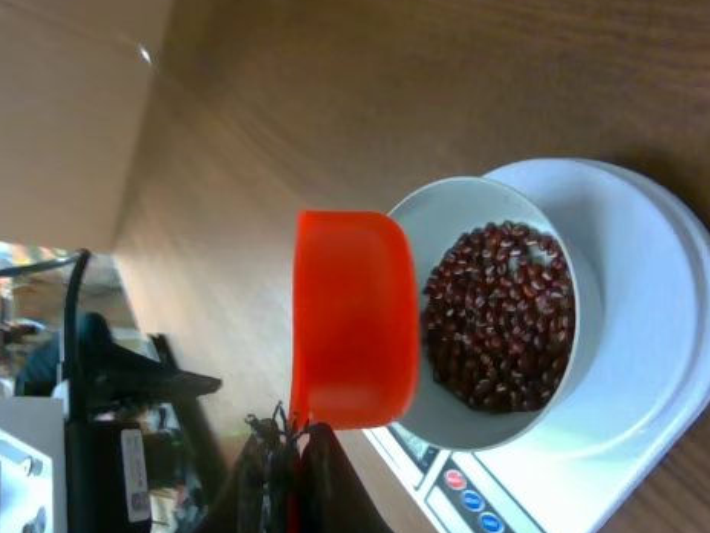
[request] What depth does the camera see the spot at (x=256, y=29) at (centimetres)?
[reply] Roughly 57cm
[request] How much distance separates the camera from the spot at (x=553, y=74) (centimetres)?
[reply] Roughly 29cm
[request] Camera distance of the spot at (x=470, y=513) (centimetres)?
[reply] Roughly 29cm
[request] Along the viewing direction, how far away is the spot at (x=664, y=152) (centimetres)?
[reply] Roughly 25cm
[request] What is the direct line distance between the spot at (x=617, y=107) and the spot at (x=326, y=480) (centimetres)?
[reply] Roughly 26cm
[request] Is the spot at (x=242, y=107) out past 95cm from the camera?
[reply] Nope
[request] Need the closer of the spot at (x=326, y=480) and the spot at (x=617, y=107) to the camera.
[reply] The spot at (x=326, y=480)
